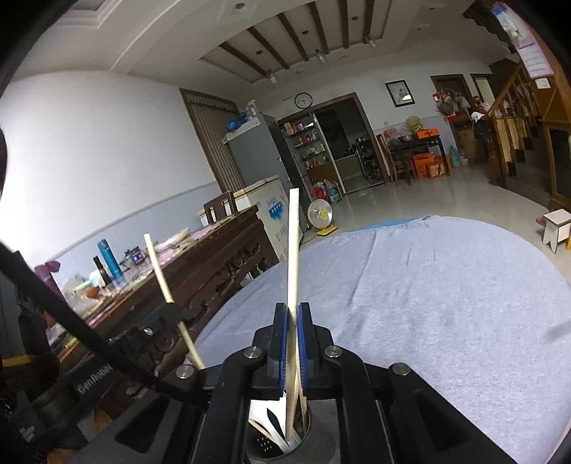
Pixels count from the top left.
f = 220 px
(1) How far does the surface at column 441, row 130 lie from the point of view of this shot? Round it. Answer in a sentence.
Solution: Looking through the camera, the surface at column 441, row 130 is about 328 cm away.
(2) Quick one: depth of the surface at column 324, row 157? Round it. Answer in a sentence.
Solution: The camera's distance to the surface at column 324, row 157 comes out to 440 cm.
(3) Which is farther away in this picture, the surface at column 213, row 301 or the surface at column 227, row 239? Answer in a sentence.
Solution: Out of the surface at column 213, row 301 and the surface at column 227, row 239, the one further from the camera is the surface at column 227, row 239.
